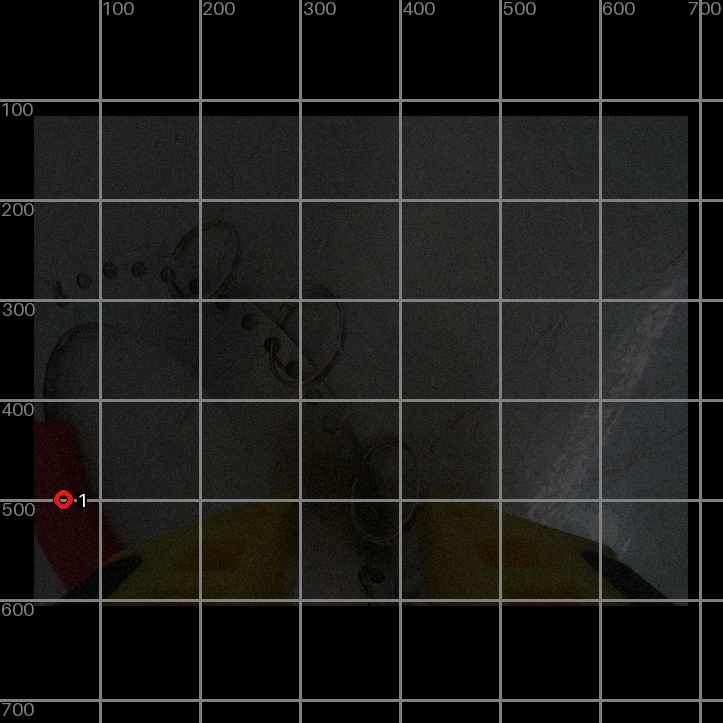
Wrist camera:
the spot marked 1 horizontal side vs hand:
left
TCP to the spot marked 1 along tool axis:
15 millimeters
